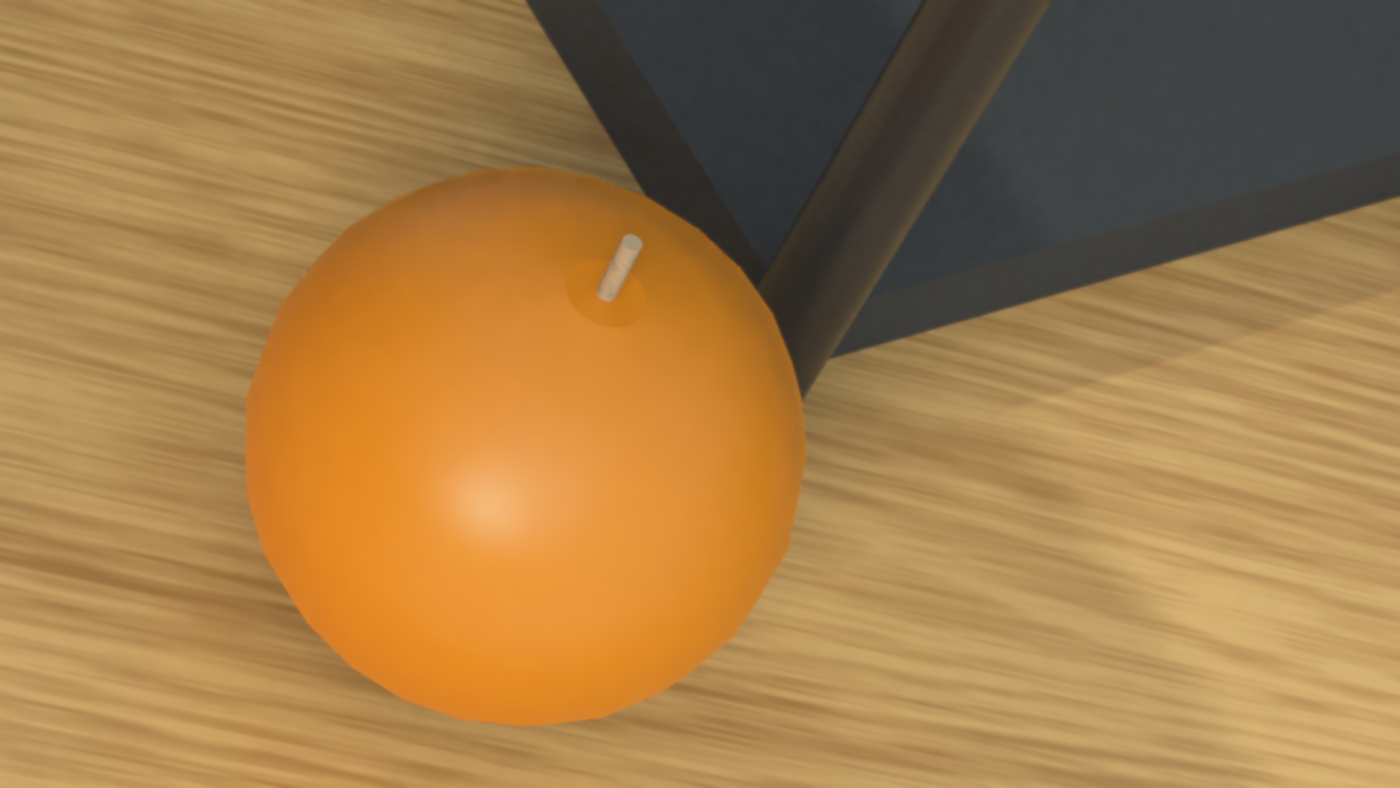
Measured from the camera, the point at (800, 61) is 51.2 centimeters away.
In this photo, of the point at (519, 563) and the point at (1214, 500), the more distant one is the point at (1214, 500).
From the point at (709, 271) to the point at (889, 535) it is 8.2 centimeters.
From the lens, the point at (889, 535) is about 48.4 centimeters away.
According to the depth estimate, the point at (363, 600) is 40.2 centimeters from the camera.
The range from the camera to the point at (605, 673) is 40.7 centimeters.
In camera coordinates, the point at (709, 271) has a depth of 41.5 centimeters.
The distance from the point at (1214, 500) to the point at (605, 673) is 13.9 centimeters.
